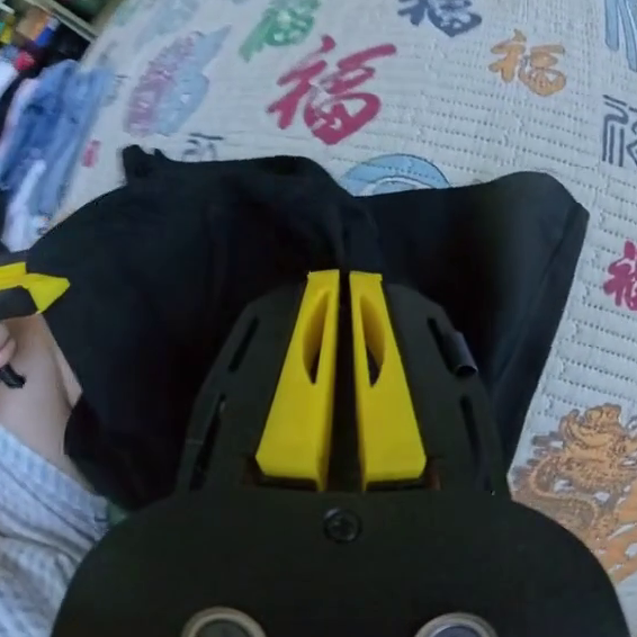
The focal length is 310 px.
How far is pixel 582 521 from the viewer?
171 mm

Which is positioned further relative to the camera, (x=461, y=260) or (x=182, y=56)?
(x=182, y=56)

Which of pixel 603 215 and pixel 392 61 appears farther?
pixel 392 61

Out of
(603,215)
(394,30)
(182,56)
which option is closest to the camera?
(603,215)

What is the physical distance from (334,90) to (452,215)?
16.7cm

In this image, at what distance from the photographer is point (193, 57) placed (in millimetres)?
338

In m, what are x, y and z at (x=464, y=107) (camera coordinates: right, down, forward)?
(0.117, -0.171, 0.203)

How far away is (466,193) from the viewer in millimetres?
205

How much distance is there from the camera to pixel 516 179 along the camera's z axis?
0.612ft

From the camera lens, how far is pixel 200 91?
12.76 inches

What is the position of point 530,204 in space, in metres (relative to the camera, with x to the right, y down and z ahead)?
(0.152, -0.079, 0.184)

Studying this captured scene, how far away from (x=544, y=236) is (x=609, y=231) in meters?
0.057

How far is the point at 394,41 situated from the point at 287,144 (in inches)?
5.90

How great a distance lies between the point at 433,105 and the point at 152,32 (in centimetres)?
60.9

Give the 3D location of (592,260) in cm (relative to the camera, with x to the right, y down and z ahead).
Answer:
(19.8, -3.7, 17.2)

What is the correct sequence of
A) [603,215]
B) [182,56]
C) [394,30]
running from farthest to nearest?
[182,56] → [394,30] → [603,215]

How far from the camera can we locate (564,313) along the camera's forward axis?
0.186 meters

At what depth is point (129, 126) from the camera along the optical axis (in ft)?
1.267

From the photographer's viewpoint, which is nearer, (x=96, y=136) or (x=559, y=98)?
(x=559, y=98)

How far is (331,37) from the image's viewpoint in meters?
0.250

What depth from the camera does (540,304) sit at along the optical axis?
0.192 meters

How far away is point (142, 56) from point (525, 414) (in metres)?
0.758

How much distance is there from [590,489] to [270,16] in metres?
0.603
